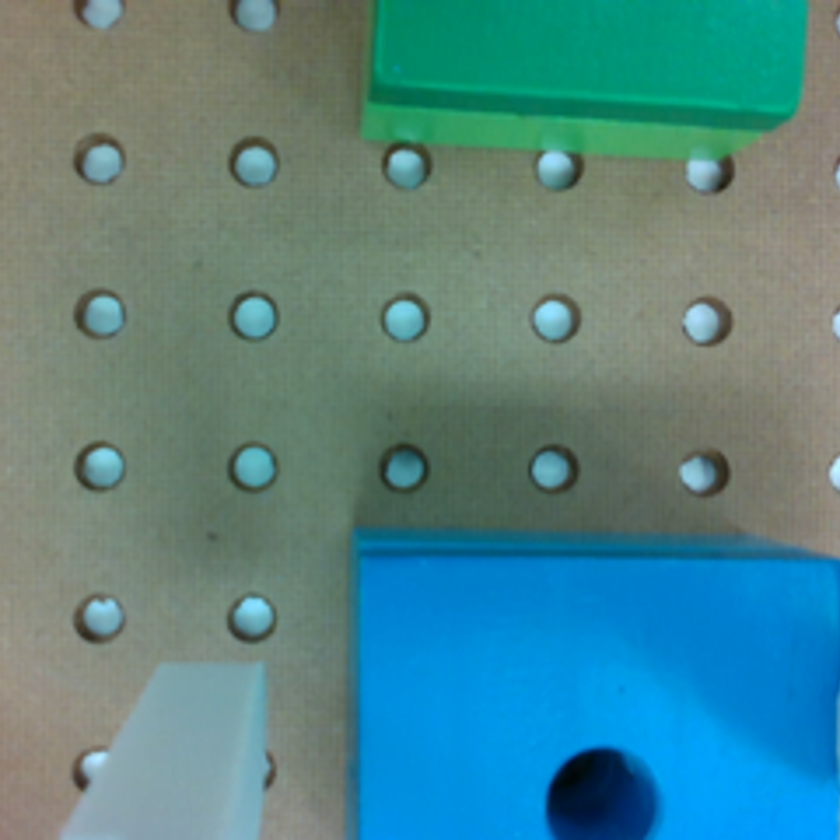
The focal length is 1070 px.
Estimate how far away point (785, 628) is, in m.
0.151
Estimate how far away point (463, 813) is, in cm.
15.0
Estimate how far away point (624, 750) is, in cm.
15.2
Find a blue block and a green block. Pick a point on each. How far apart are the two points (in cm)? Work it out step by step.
Blue block: at (558, 687), depth ≈ 15.0 cm
Green block: at (684, 78), depth ≈ 14.9 cm
Gap across the image ≈ 8.6 cm
Depth gap = 15.0 - 14.9 = 0.1 cm
Straight-line distance = √(gap across the image² + depth gap²) = √(8.6² + 0.1²) = 8.6 cm
